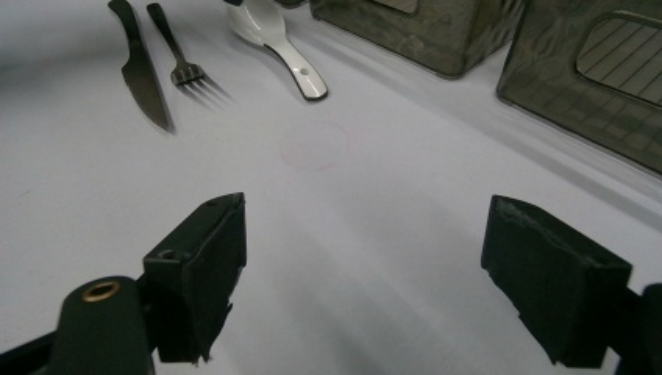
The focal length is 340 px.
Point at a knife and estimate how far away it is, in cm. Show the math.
Pixel: (139, 74)
Edge pixels: (121, 71), (151, 61)
Apparent size = √((151 − 121)² + (71 − 61)²) = 32 px
Real size ≈ 2.3 cm
Depth = focal length × real size / apparent size = 340 × 2.3 / 32 = 24.4 cm
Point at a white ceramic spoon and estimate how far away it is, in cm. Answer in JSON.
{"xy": [256, 17], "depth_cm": 26.3}
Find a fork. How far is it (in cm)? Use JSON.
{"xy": [186, 74], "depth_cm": 24.7}
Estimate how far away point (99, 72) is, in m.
0.265
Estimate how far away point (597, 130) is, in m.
0.170
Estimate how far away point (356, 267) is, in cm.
14.4
